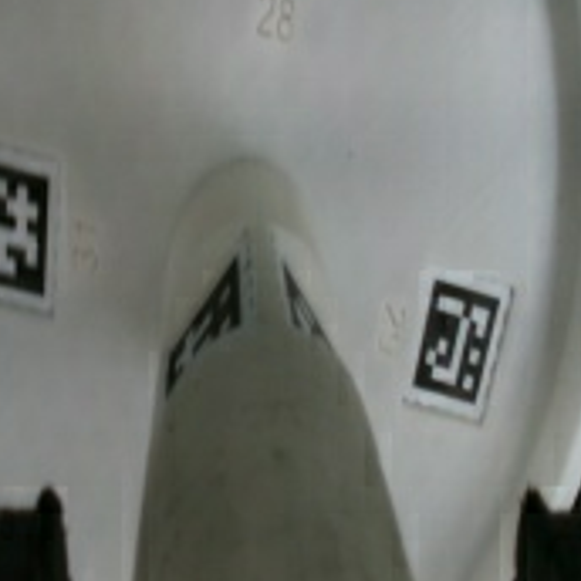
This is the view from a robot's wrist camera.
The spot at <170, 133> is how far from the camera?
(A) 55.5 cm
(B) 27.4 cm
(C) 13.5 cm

(C) 13.5 cm

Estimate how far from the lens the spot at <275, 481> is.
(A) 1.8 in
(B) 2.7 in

(B) 2.7 in

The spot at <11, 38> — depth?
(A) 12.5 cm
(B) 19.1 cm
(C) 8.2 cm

(A) 12.5 cm

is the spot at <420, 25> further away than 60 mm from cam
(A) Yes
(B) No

(A) Yes

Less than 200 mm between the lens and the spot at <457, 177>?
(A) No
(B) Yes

(B) Yes

